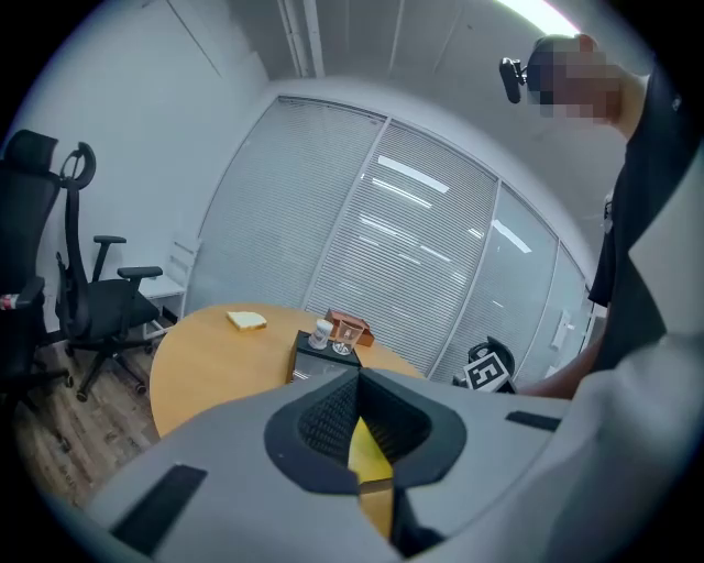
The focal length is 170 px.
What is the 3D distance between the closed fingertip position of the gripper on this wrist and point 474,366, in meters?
0.242

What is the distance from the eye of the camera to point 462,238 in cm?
110.8

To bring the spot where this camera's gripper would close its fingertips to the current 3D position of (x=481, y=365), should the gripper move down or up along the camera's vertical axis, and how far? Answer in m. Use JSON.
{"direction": "down", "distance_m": 0.081}

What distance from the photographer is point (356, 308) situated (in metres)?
1.128

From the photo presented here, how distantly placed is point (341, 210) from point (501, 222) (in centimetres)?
135.5

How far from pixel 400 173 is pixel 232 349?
139.1 cm

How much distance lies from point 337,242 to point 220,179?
116.8 cm

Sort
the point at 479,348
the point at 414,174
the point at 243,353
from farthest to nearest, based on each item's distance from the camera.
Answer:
the point at 414,174, the point at 479,348, the point at 243,353

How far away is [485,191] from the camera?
3.577ft

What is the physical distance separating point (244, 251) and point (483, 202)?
1.937 m

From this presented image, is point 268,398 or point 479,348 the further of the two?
point 479,348

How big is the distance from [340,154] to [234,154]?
93.1 centimetres

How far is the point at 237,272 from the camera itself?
1.108m

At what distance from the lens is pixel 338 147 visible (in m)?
1.060

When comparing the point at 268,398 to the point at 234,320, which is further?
the point at 234,320

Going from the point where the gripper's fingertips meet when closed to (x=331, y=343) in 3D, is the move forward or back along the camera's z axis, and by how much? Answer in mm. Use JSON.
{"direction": "forward", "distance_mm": 419}

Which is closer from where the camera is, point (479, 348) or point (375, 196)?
point (479, 348)

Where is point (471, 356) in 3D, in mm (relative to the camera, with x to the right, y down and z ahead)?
(621, 391, 730)

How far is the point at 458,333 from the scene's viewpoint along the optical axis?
115.6 cm

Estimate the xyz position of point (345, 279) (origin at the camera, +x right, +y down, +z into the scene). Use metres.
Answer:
(-0.053, -0.022, 1.115)

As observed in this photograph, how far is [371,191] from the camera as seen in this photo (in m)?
1.077

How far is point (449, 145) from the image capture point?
1.044 metres

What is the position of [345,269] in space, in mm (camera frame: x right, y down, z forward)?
(-53, -89, 1109)

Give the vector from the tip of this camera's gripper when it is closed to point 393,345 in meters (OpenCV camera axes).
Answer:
(0.278, 0.403, 1.039)

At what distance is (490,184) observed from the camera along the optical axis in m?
1.089

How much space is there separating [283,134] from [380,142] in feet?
2.622

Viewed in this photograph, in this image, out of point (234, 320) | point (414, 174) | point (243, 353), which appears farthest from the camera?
point (414, 174)
